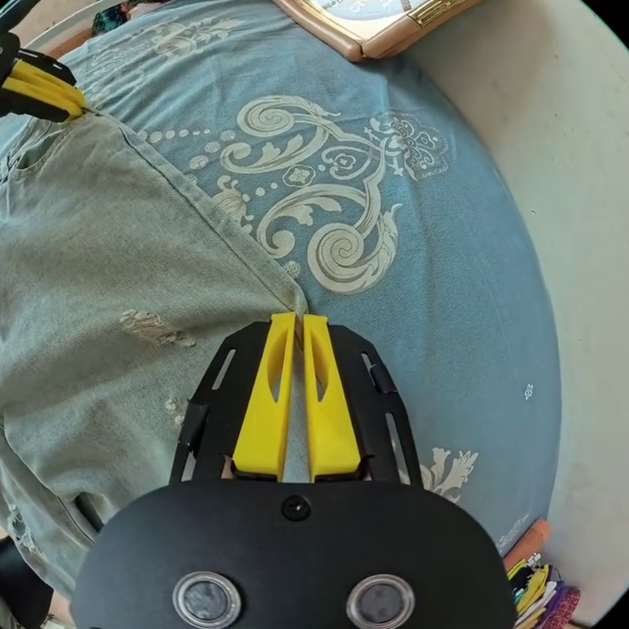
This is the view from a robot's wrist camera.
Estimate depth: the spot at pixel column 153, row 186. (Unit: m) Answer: 0.167 meters
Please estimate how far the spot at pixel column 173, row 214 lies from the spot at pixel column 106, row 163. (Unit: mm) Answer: 104 millimeters
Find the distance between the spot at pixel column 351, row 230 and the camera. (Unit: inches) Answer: 8.3 inches
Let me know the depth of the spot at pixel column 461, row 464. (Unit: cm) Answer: 22.5 centimeters
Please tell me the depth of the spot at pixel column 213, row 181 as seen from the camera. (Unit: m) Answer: 0.185 meters
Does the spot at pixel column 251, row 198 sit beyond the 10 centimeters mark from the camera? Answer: yes
